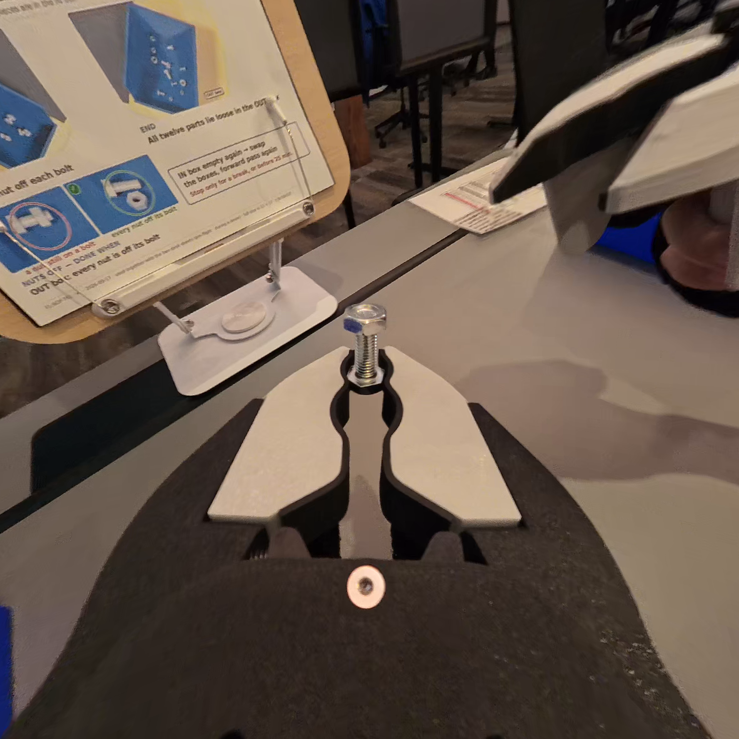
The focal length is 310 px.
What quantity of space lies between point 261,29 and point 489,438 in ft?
1.23

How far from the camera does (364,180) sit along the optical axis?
2602mm

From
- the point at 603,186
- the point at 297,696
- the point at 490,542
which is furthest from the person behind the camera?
the point at 603,186

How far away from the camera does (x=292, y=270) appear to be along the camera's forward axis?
19.57 inches

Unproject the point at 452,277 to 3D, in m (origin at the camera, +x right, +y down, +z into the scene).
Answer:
(0.114, -0.126, 0.423)

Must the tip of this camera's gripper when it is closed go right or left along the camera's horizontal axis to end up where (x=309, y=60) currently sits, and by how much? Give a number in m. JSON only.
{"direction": "left", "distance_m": 0.054}

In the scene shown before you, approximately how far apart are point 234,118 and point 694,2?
631.0 centimetres

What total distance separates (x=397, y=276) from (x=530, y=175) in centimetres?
35.1

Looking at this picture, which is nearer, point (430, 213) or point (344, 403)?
point (344, 403)

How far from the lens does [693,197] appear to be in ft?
0.42

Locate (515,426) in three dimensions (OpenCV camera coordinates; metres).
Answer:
(0.129, 0.051, 0.275)

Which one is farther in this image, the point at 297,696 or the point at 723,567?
the point at 723,567

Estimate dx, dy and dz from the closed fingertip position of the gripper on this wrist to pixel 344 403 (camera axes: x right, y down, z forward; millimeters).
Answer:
(-7, 19, -43)

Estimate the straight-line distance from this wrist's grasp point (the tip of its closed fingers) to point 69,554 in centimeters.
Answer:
33.2

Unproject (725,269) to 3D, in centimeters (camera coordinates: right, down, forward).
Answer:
(14.9, -4.2, 13.0)

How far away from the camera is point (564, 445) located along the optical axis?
257 millimetres

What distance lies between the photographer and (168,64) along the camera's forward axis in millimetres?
237

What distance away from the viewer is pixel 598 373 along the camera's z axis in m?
0.29

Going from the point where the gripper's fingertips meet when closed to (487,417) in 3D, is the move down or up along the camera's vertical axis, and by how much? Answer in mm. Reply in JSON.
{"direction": "down", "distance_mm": 22}

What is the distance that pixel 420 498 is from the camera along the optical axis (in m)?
0.07

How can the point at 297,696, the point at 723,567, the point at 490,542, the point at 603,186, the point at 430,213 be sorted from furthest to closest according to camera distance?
1. the point at 430,213
2. the point at 723,567
3. the point at 603,186
4. the point at 490,542
5. the point at 297,696

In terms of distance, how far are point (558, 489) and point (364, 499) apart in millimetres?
209

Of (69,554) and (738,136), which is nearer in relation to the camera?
(738,136)

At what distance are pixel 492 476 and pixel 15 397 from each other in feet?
7.84

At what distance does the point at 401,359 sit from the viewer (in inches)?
4.61

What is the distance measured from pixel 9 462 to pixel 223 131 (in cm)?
42.2

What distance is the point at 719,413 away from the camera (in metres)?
0.25
